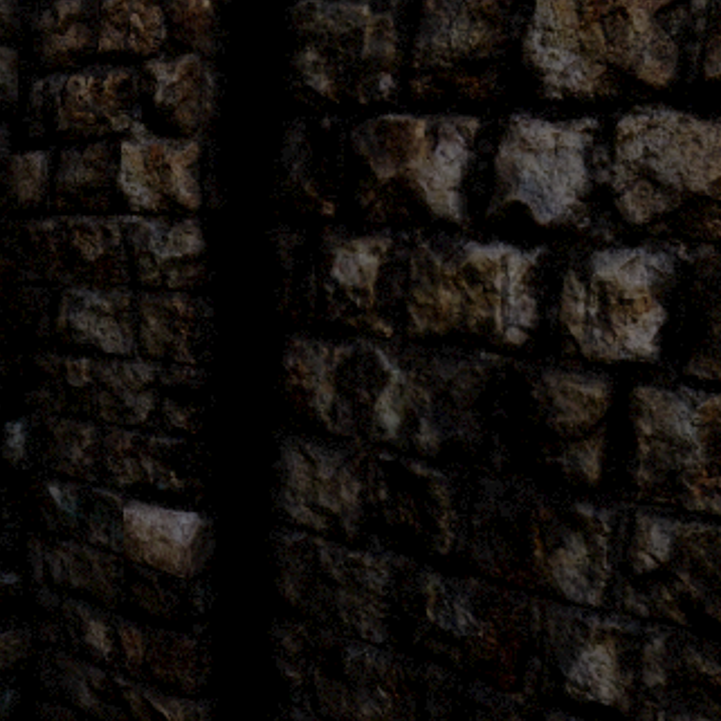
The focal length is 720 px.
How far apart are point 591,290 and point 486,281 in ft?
1.41

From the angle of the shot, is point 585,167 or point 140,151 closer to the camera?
point 585,167

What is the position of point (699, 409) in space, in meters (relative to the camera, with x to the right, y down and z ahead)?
(1.21, 0.18, 2.40)

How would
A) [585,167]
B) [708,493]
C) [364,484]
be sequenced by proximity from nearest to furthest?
[708,493], [585,167], [364,484]

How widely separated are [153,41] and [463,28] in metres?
1.38

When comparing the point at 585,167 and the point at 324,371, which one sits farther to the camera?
the point at 324,371

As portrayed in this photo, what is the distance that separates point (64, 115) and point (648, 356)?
9.60 feet

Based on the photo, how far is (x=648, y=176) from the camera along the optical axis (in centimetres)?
246

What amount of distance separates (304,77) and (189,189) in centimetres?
70

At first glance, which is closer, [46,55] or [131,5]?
[131,5]

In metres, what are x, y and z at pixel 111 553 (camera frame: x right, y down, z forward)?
(-1.24, 1.00, 3.81)

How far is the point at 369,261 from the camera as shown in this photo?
3122mm

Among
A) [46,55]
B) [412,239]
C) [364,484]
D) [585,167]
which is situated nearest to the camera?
[585,167]

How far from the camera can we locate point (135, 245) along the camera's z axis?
3.49 meters

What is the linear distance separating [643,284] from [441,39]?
126cm

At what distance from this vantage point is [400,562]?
10.4 ft

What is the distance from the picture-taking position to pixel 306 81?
10.7ft

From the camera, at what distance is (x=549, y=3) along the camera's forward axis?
104 inches

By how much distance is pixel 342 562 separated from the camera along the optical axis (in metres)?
3.34

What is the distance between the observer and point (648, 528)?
2.53 metres

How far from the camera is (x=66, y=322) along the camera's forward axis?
382 cm

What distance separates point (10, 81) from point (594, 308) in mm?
3069

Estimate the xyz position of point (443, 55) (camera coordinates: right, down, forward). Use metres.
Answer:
(0.35, -1.19, 2.89)
